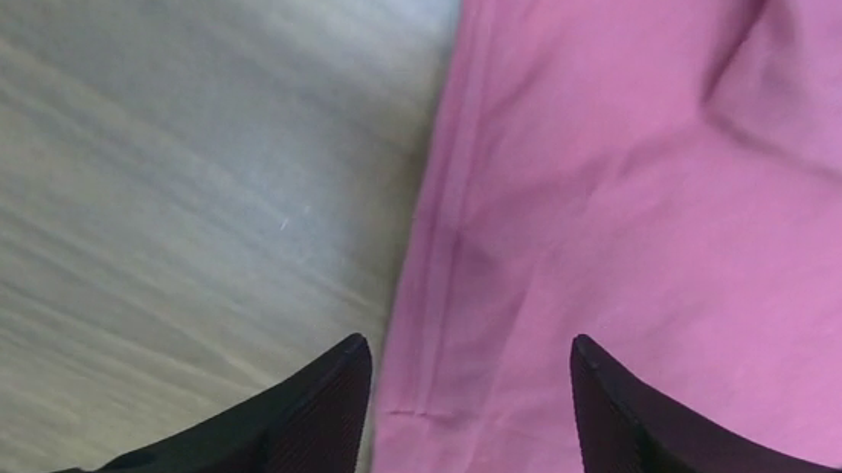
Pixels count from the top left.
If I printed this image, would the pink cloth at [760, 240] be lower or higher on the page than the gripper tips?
higher
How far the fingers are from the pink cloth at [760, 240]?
4 inches
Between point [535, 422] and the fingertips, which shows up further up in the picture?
the fingertips
